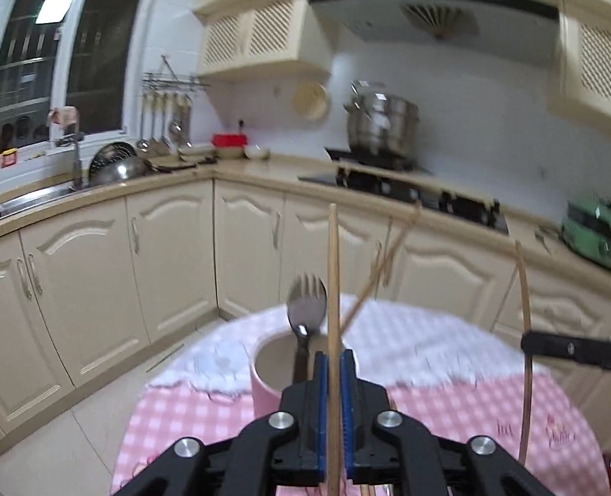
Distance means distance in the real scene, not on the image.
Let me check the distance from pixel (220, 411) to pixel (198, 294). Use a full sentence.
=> Going straight from pixel (220, 411) to pixel (198, 294) covers 1.213 metres.
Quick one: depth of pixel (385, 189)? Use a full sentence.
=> The estimated depth of pixel (385, 189) from the camera is 0.980 metres.
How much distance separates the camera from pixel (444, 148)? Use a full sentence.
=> From where the picture was taken, pixel (444, 148) is about 1.245 metres away.
